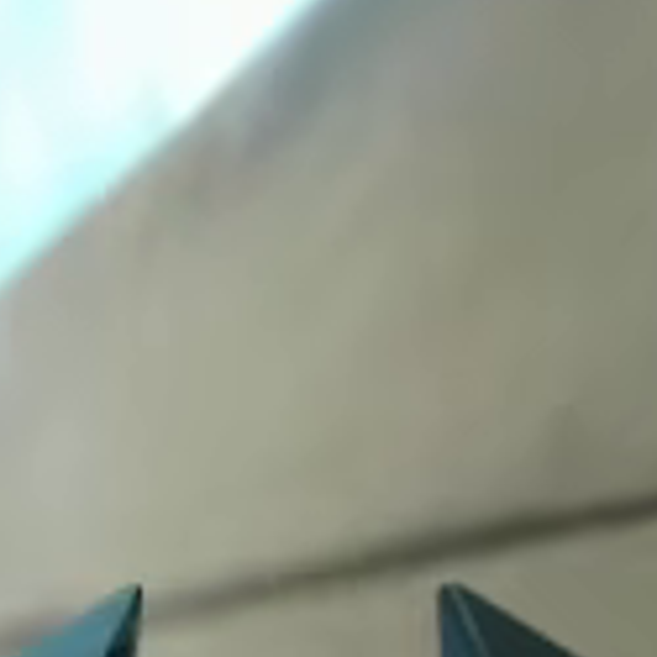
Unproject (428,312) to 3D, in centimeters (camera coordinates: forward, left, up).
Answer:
(32.3, -2.7, 0.4)

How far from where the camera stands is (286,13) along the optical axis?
35.5cm

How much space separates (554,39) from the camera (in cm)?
28.4

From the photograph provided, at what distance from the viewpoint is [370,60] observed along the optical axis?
0.33 m

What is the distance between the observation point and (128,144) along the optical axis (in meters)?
0.43

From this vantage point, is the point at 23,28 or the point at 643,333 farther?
the point at 23,28

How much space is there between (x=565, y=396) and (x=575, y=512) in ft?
0.09

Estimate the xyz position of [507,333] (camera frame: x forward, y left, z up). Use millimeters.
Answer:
(303, -45, -1)

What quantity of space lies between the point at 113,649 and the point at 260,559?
0.23 meters

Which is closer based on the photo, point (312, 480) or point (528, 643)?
point (528, 643)

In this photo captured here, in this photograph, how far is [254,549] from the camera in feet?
1.29

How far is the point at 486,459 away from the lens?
1.025 feet

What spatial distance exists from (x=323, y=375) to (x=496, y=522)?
0.07 meters

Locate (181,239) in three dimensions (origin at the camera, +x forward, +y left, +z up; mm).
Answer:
(408, 50, 30)

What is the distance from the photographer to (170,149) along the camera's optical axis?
40.8 centimetres

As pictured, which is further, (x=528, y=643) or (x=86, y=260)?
(x=86, y=260)

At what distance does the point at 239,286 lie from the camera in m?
0.39

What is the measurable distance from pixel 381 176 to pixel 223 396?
0.343 feet

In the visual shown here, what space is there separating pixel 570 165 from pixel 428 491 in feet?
0.32

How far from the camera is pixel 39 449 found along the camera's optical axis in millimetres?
503

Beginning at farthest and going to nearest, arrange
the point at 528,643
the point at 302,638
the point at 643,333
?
the point at 302,638 → the point at 643,333 → the point at 528,643

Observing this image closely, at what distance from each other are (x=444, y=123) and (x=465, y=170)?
0.01 m

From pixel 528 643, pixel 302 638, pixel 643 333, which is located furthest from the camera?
pixel 302 638
